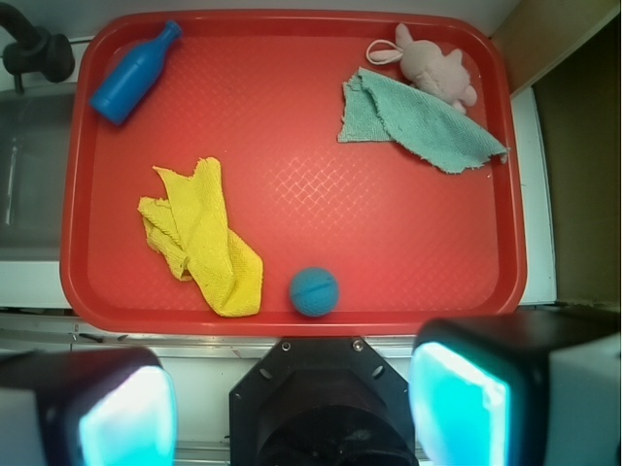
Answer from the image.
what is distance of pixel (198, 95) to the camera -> 29.1 cm
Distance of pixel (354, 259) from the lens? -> 28.7 cm
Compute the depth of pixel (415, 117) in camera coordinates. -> 28.5 cm
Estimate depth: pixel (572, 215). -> 27.5 cm
